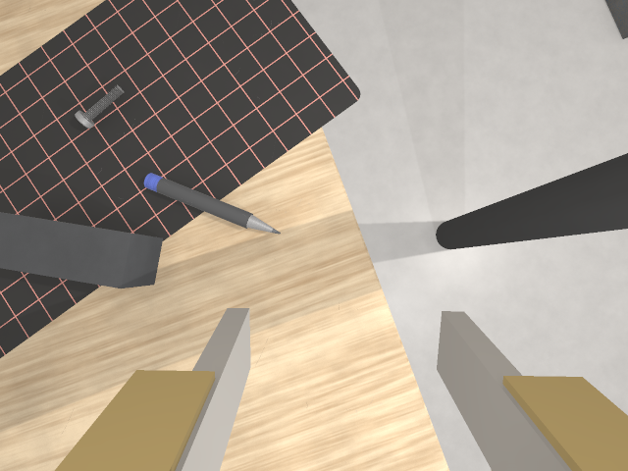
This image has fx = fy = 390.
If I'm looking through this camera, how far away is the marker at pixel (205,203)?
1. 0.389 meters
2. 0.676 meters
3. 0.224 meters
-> 1.
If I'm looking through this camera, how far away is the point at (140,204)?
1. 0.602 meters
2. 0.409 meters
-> 2.
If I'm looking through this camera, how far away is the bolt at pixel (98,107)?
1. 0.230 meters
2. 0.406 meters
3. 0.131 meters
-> 2.
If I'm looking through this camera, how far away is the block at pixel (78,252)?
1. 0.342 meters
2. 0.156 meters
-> 1.
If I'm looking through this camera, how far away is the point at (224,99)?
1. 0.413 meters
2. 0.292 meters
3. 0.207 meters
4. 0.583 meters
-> 1.
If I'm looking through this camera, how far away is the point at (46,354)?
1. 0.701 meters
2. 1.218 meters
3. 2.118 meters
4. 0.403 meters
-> 4.
